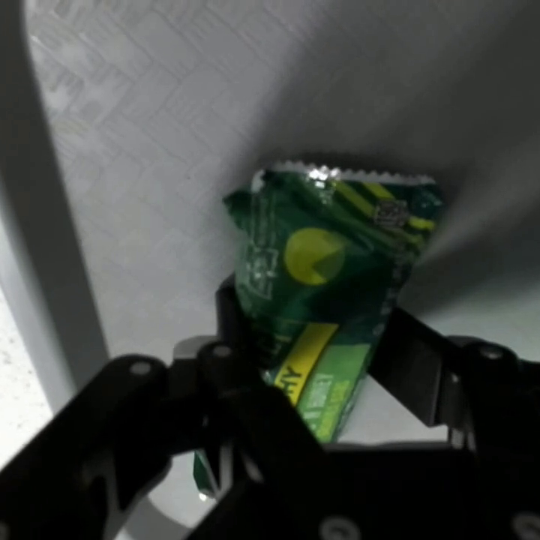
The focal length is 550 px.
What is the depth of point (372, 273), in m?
0.137
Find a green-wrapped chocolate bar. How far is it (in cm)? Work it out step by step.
Position in the image: (336, 223)
Edges: (241, 248), (388, 316)
Span in pixels = √((388 − 241)² + (316 − 248)²) = 162 px
Actual span ≈ 4.2 cm
Distance = focal length × actual span / span in pixels = 550 × 4.2 / 162 = 14.3 cm
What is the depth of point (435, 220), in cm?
13.8
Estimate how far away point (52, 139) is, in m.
0.145
